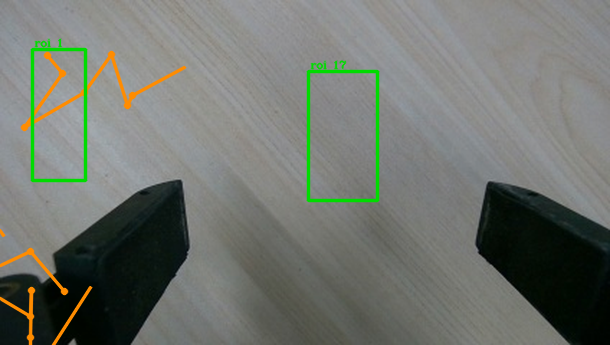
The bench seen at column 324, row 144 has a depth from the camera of 0.130 m.
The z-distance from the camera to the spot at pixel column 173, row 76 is 0.127 m.
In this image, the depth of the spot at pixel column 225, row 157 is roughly 0.126 m.
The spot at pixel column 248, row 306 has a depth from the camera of 0.122 m.
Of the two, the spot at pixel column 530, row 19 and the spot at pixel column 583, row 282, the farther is the spot at pixel column 530, row 19.
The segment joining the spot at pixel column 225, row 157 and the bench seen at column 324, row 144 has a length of 0.041 m.
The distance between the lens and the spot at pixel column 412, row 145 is 0.133 m.
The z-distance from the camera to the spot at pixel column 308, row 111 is 0.130 m.
